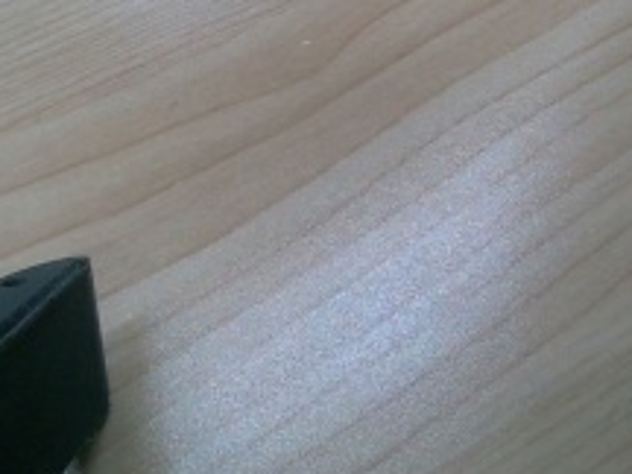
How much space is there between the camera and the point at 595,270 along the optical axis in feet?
0.358

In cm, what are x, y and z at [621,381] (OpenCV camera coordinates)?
(5.0, 2.4, 10.0)

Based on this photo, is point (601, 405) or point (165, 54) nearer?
point (601, 405)

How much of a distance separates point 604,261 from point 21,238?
0.105 metres

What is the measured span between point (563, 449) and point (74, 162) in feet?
0.333

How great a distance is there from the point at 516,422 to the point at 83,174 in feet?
0.296

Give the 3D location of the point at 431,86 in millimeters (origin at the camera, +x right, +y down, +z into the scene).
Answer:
(24, -30, 128)

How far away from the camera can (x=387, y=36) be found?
134mm

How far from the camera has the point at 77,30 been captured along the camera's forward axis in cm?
14.0

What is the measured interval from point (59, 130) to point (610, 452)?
0.379 ft

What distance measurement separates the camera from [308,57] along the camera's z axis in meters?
0.133

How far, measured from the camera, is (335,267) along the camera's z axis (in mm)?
112

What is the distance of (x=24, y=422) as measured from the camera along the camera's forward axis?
0.072 metres

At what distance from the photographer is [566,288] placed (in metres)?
0.108

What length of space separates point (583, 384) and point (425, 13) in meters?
0.083

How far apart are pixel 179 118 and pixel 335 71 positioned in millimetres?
33

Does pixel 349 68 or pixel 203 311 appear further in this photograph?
pixel 349 68

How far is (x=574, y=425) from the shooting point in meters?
0.098

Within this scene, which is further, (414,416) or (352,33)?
(352,33)

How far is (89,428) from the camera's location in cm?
9.1

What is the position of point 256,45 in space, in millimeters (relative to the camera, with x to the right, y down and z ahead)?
(-12, -40, 135)
